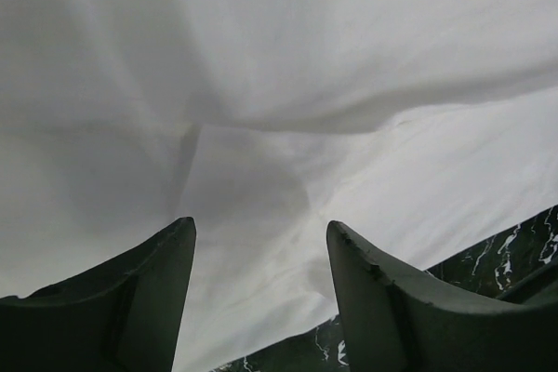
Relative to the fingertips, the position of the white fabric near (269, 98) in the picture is higher.
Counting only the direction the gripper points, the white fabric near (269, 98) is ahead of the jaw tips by 4.6 cm.
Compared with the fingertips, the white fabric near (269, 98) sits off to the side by 0.3 cm right.
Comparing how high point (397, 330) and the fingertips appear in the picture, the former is lower.
